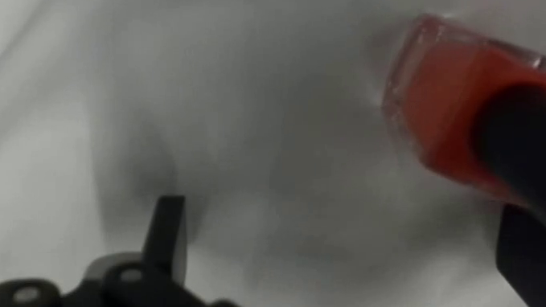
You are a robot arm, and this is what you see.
distance camera the spot at pixel [192, 47]
Answer in cm.

About 14.6 cm.

What's the camera depth reading for the spot at pixel [494, 177] in cm?

I'd say 11.2 cm.

Next, the distance between the spot at pixel [84, 22] and the spot at pixel [55, 7]. Answer in cm.

Best guess: 0.8 cm.

